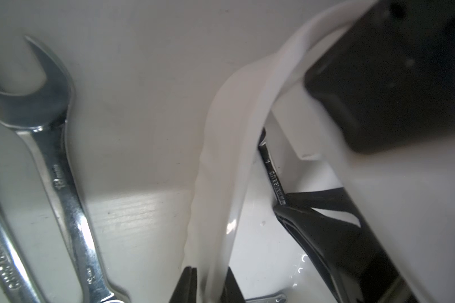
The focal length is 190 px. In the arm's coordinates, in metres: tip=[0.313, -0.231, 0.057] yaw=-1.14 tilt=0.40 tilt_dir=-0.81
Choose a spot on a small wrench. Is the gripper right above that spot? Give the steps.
Small wrench: pixel (276, 299)
Going straight down, the gripper lands at: (185, 221)
Offset right in the image ≈ 0.092 m
Offset up in the image ≈ -0.112 m
Image right, in the arm's axes = (cos(yaw), sin(yaw)) = (cos(-1.14), sin(-1.14)) = (0.418, -0.909)
Image up, in the arm's axes = (-sin(yaw), cos(yaw)) = (0.909, 0.418)
Move = offset right × image right + offset up × image up = 0.092 × (0.418, -0.909) + (-0.112) × (0.909, 0.418) = (-0.063, -0.130) m
New position = tip + move = (0.313, -0.231) + (-0.063, -0.130) = (0.250, -0.361) m
Distance to move = √((-0.063)² + (-0.130)²) = 0.144 m
Lined up (within 0.02 m)? 0.144 ≥ 0.02, so no
